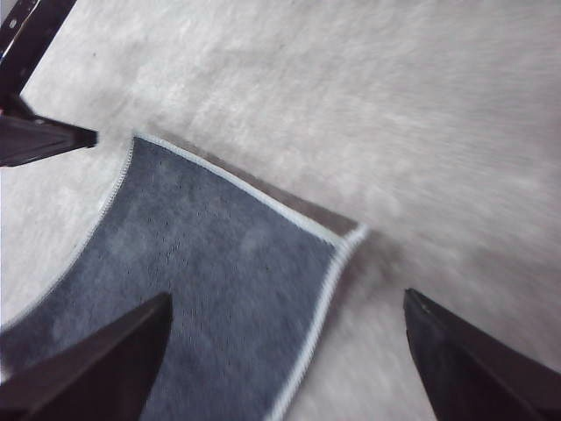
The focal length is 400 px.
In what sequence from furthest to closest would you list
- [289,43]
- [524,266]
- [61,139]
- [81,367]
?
[289,43] > [61,139] > [524,266] > [81,367]

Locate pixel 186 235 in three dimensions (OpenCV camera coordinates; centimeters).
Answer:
(-7.3, 1.9, 28.6)

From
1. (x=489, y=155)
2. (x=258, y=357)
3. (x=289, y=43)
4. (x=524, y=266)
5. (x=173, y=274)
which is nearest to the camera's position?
(x=524, y=266)

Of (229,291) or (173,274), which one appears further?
(173,274)

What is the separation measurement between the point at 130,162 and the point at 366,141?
0.221m

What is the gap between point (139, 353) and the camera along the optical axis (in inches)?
3.98

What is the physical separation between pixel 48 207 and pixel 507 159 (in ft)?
1.477

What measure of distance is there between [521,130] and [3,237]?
21.62 inches

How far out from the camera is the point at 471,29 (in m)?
0.216

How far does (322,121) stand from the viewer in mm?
253

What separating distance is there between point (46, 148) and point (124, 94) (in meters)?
0.218

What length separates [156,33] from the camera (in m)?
0.451

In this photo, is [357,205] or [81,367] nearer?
[81,367]

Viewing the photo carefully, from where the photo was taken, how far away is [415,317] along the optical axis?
4.50 inches

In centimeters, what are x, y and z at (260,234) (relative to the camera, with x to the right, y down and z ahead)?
(-1.7, 1.6, 24.7)

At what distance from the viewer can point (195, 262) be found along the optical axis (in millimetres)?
270

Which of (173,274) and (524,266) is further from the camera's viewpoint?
(173,274)

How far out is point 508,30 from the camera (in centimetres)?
20.3

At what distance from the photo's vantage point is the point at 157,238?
30.3 cm

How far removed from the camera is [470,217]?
0.588ft

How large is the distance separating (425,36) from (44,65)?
2.176ft

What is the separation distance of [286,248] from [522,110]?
137 mm

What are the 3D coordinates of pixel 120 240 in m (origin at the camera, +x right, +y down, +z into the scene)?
(-0.138, 0.026, 0.329)
